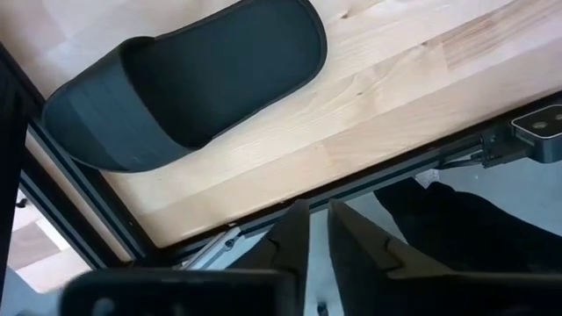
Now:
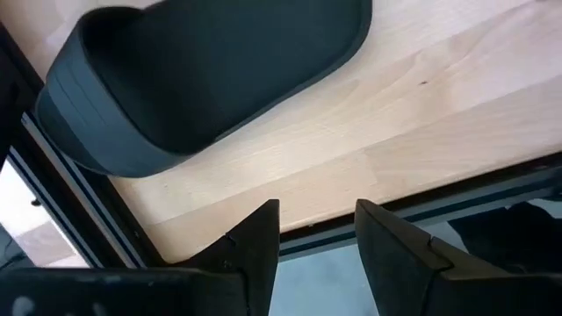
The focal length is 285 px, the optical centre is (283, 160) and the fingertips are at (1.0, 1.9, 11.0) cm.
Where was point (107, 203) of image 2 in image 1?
[105, 197]
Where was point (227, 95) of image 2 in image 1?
[224, 103]
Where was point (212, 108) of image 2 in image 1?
[212, 113]
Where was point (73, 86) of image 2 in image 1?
[104, 97]
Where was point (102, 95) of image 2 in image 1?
[135, 104]
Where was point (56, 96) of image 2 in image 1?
[79, 105]
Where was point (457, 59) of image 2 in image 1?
[380, 78]
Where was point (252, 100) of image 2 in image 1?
[243, 107]
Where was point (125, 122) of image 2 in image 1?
[153, 124]
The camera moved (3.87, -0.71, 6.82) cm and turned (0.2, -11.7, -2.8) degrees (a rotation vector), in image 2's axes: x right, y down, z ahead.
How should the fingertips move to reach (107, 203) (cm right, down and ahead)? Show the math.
Match in image 1: (105, 197)
Lens distortion: small
With the camera's turn undone = (105, 197) rotated by (-0.2, 11.7, 2.8) degrees = (176, 188)
Parallax in x = 176 - 107 = 69 px
Pixels from centre = 176 - 283 = -107 px
Depth = (focal length * move right - pixels from centre * move ahead) / parallax = (285 * 3.87 - (-107) * 6.82) / 69 = (1102.95 - (-729.74)) / 69 = 1832.69 / 69 = 26.6 cm
Right of the camera = (x - centre x) * depth / focal length = (107 - 283) * 26.6 / 285 = -16.4 cm
Down from the camera = (y - centre y) * depth / focal length = (203 - 160) * 26.6 / 285 = 4.0 cm
Offset = (right, down, depth) - fingertips = (-16.4, 4.0, 26.6) - (1.0, 1.9, 11.0) = (-17.4, 2.1, 15.6) cm
Is that point where the fingertips would close? no
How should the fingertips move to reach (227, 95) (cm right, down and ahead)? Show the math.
Match in image 1: (224, 103)
Lens distortion: small
With the camera's turn undone = (224, 103) rotated by (-0.2, 11.7, 2.8) degrees = (286, 104)
Parallax in x = 286 - 227 = 59 px
Pixels from centre = 286 - 283 = 3 px
Depth = (focal length * move right - pixels from centre * move ahead) / parallax = (285 * 3.87 - 3 * 6.82) / 59 = (1102.95 - 20.46) / 59 = 1082.49 / 59 = 18.3 cm
Right of the camera = (x - centre x) * depth / focal length = (227 - 283) * 18.3 / 285 = -3.6 cm
Down from the camera = (y - centre y) * depth / focal length = (95 - 160) * 18.3 / 285 = -4.2 cm
Offset = (right, down, depth) - fingertips = (-3.6, -4.2, 18.3) - (1.0, 1.9, 11.0) = (-4.6, -6.1, 7.3) cm
Is that point where the fingertips would close? no
